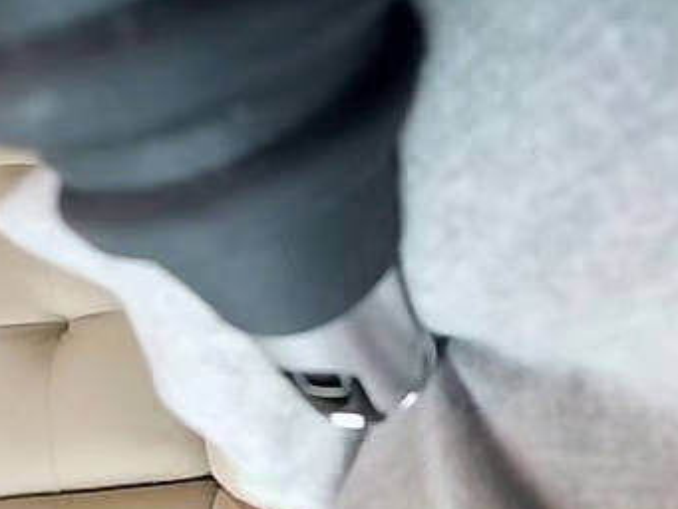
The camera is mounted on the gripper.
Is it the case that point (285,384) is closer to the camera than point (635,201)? no
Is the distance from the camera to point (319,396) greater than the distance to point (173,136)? yes
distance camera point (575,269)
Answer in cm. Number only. 7.9
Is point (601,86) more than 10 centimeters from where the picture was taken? no
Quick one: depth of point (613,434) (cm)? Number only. 8.4
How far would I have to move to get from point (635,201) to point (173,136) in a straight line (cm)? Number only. 5.4
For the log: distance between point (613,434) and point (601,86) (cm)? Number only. 4.9
